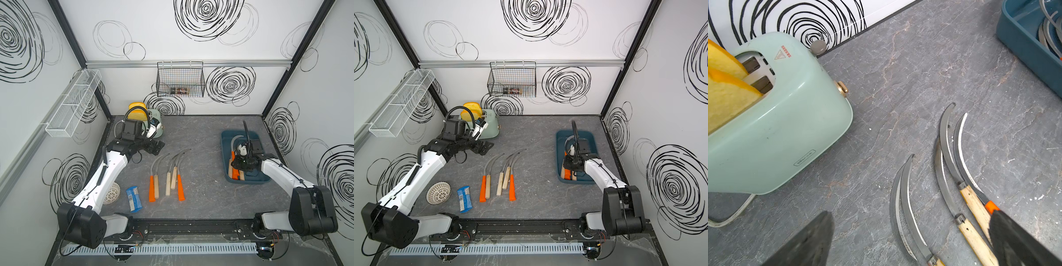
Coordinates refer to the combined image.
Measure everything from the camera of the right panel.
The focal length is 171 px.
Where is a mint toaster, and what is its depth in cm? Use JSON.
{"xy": [774, 124], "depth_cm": 21.8}
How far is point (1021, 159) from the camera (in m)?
0.332
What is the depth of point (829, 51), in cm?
46.5
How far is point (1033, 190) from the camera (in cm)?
31.1
